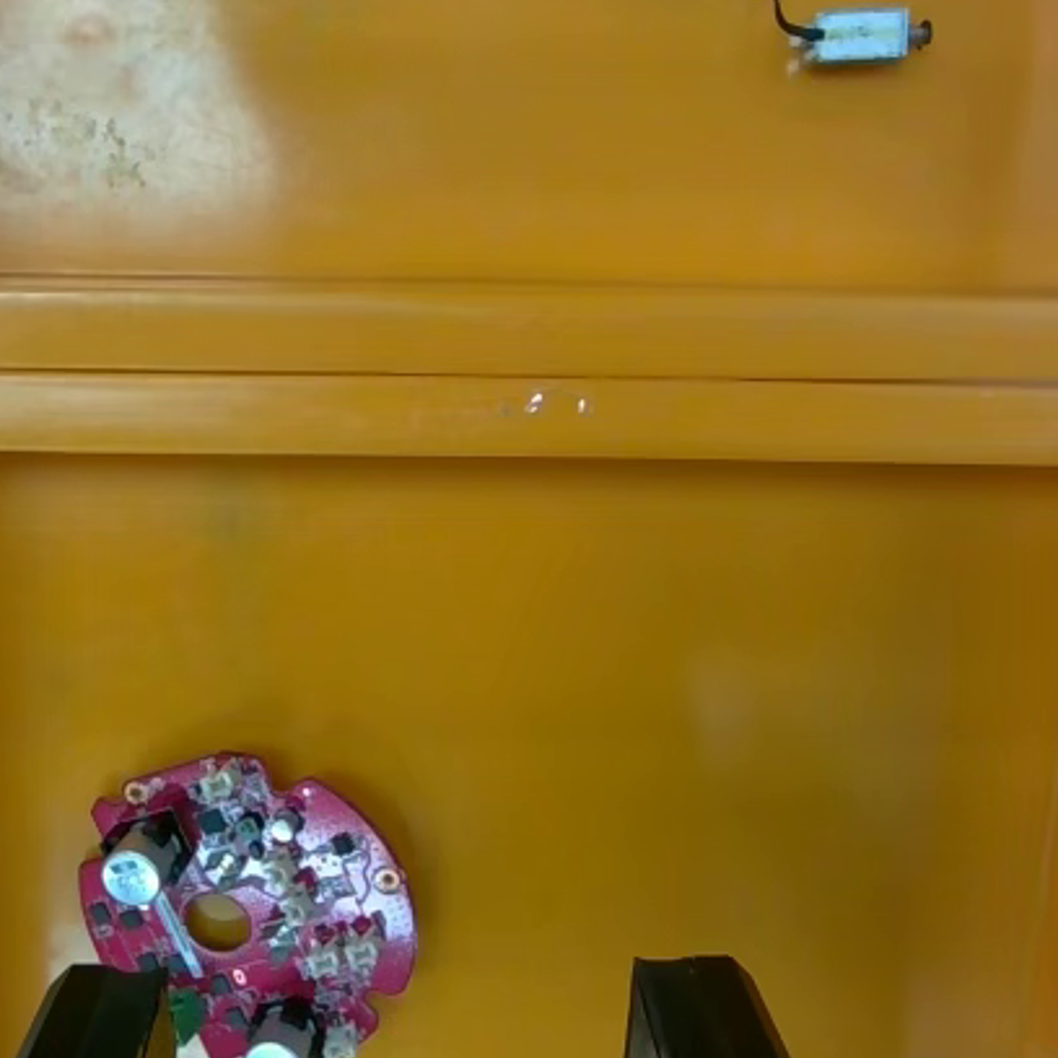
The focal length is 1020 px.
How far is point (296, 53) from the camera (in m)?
0.240
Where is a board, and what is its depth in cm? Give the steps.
Pixel: (245, 911)
Edge pixels: (127, 783), (373, 1029)
Size in pixels = sqrt((373 - 127)**2 + (1029 - 783)**2) = 348 px
Physical size ~ 9.4 cm
Depth = focal length * physical size / size in pixels = 1020 * 9.4 / 348 = 27.6 cm
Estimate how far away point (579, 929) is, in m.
0.282
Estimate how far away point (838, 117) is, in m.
0.243
